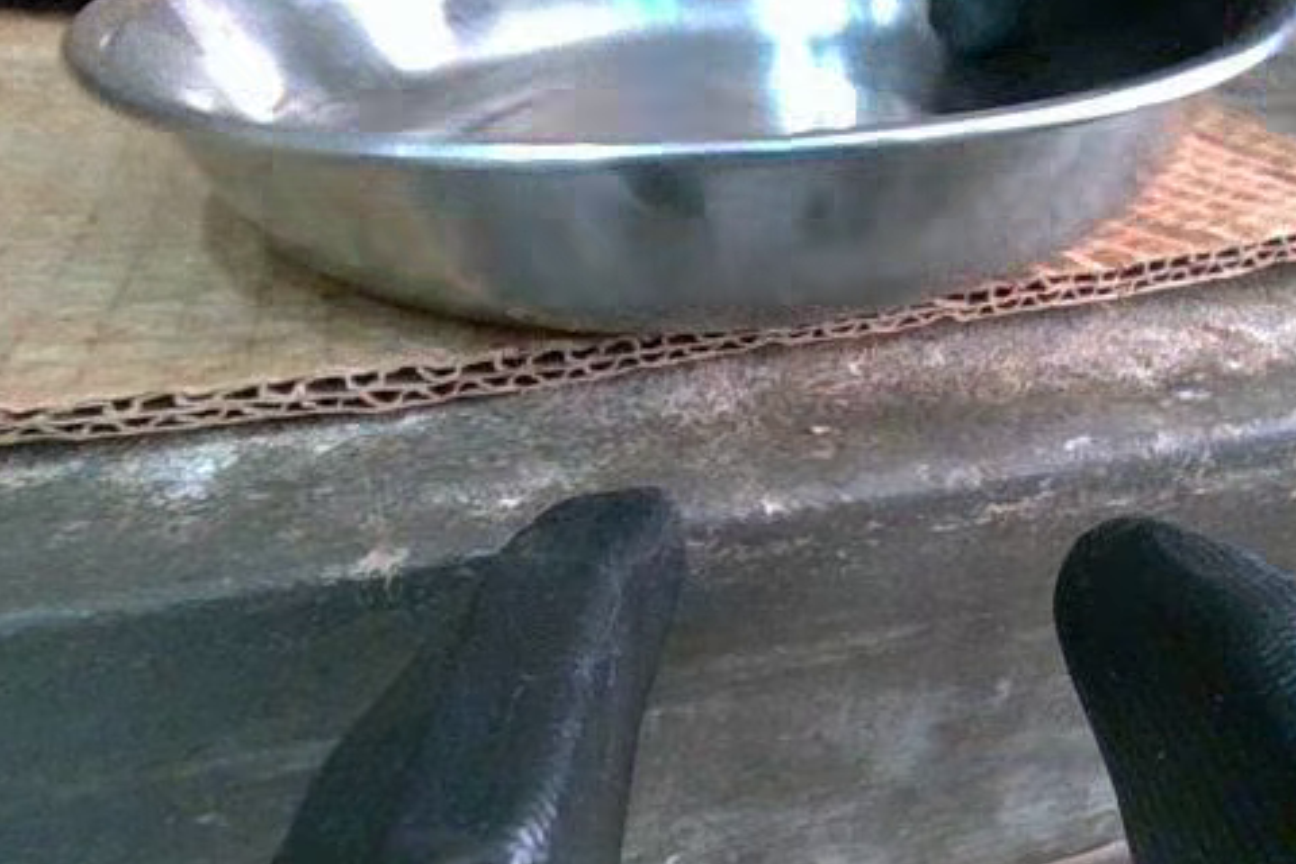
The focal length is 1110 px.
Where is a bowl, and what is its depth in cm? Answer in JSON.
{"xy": [625, 109], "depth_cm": 21.8}
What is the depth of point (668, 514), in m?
0.107
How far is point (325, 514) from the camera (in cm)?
11.6
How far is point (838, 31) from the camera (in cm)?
22.9
